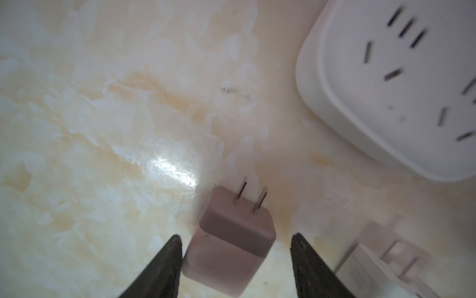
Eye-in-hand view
With the camera looking straight north, which compass direction, west or east, leads from the plug at <232, 240> toward the white adapter at <381, 271>?
A) west
B) east
Answer: B) east
If the camera swivels sideways, in which direction, right or left, does the white adapter at <381, 271> get centred before it is lost?
A) right
B) left
Answer: A) right
In standard image coordinates, is the x value of the white power strip at <386, 90> greater than half the image width?
A) no
B) yes
Answer: B) yes
In the camera view, which side of the white power strip at <386, 90>, left or right, faces away from the gripper?
A) right
B) left
Answer: A) right
